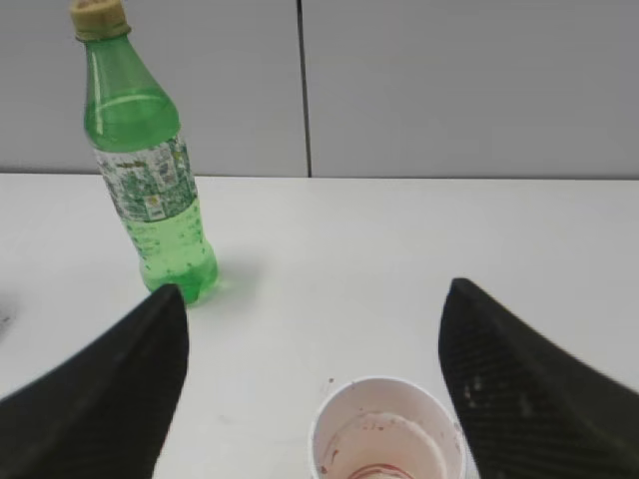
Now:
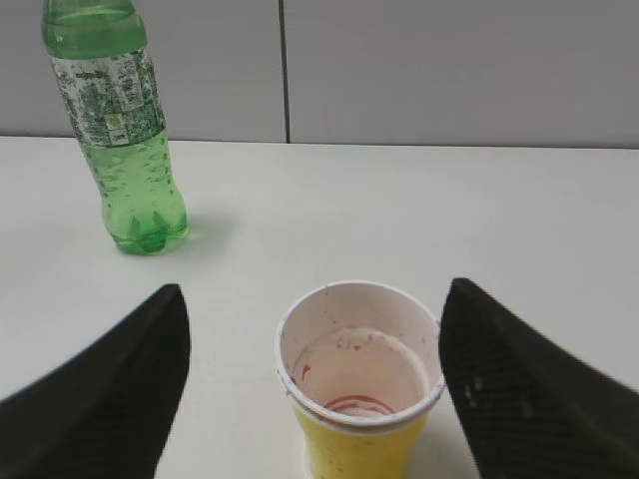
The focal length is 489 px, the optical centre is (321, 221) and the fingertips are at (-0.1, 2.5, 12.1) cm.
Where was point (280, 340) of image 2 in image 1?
[312, 443]
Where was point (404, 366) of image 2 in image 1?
[424, 449]
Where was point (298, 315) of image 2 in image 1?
[327, 413]
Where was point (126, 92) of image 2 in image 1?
[162, 175]
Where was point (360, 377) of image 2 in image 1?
[383, 450]
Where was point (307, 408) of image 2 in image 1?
out of view
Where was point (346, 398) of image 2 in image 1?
[370, 466]
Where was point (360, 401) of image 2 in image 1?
[383, 468]
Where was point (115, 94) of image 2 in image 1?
[152, 178]
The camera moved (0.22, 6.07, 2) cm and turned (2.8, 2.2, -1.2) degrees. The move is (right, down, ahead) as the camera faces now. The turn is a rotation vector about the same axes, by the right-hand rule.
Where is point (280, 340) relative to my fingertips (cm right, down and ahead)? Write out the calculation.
In image 1: (312, 443)
Lens distortion: small
Without the rotation = (312, 443) rotated by (-2.8, -2.2, 1.2) degrees = (288, 472)
Shift in y = 472 - 340 = 132 px
Pixels from centre = 472 - 221 = 251 px
Depth = (focal length * move down - pixels from centre * move ahead) / shift = (489 * 6.07 - 251 * 2) / 132 = (2968.23 - 502) / 132 = 2466.23 / 132 = 18.7 cm
Right of the camera = (x - centre x) * depth / focal length = (280 - 321) * 18.7 / 489 = -1.6 cm
Down from the camera = (y - centre y) * depth / focal length = (340 - 221) * 18.7 / 489 = 4.6 cm
Offset = (right, down, depth) - fingertips = (-1.6, 4.6, 18.7) - (-0.1, 2.5, 12.1) = (-1.5, 2.1, 6.6) cm
Would closing now pinch that exact spot? no
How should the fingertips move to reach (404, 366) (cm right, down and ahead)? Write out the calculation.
In image 1: (424, 449)
Lens distortion: small
Without the rotation = (424, 449) rotated by (-2.8, -2.2, 1.2) degrees = (402, 479)
Shift in y = 479 - 366 = 113 px
Pixels from centre = 479 - 221 = 258 px
Depth = (focal length * move down - pixels from centre * move ahead) / shift = (489 * 6.07 - 258 * 2) / 113 = (2968.23 - 516) / 113 = 2452.23 / 113 = 21.7 cm
Right of the camera = (x - centre x) * depth / focal length = (404 - 321) * 21.7 / 489 = 3.7 cm
Down from the camera = (y - centre y) * depth / focal length = (366 - 221) * 21.7 / 489 = 6.4 cm
Offset = (right, down, depth) - fingertips = (3.7, 6.4, 21.7) - (-0.1, 2.5, 12.1) = (3.8, 3.9, 9.6) cm
Would closing now pinch that exact spot? no
